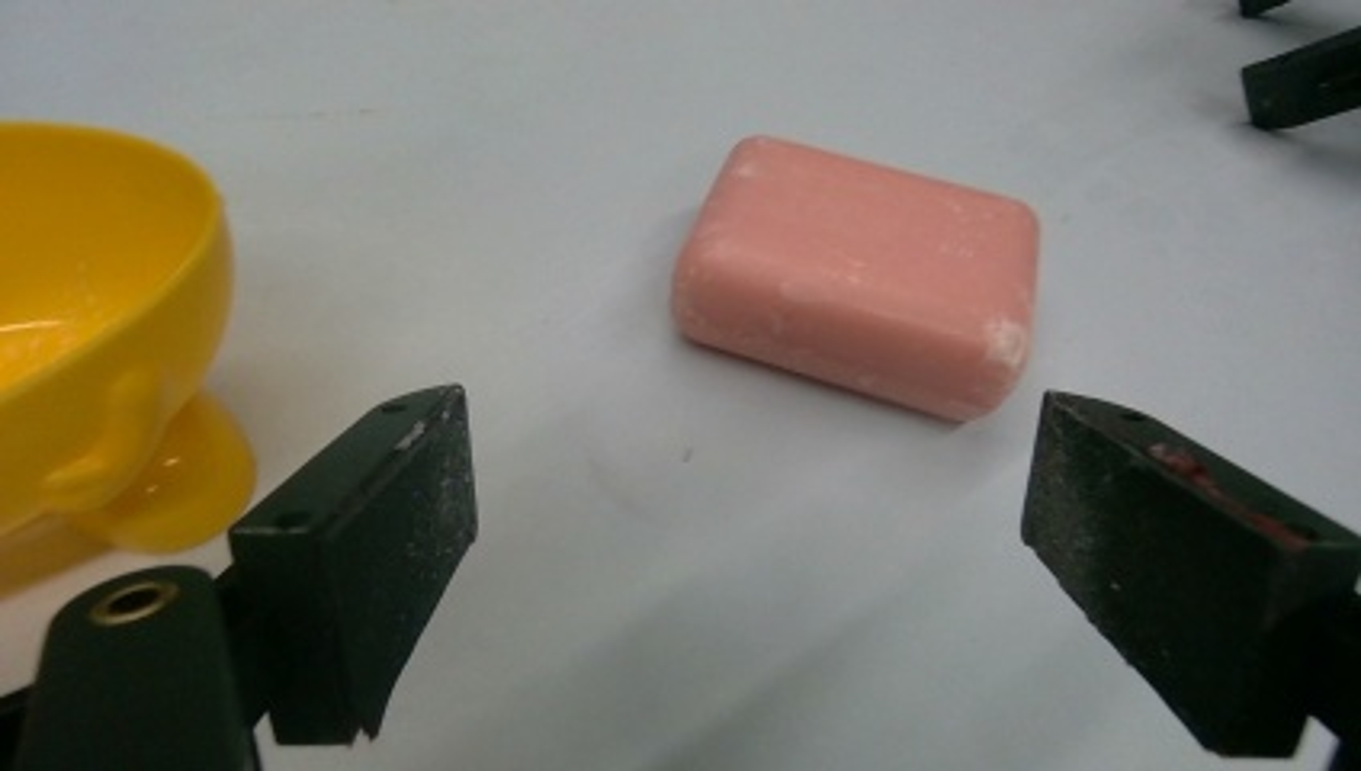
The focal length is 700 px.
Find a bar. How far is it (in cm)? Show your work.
Pixel: (858, 271)
Opposite edges: (694, 222), (1032, 326)
Span in the image = √((1032 - 694)² + (326 - 222)²) = 354 px
Real span ≈ 7.4 cm
Distance = focal length × real span / span in the image = 700 × 7.4 / 354 = 14.6 cm
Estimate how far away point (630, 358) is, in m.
0.17
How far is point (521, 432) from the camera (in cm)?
15.3
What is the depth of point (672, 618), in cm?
13.2
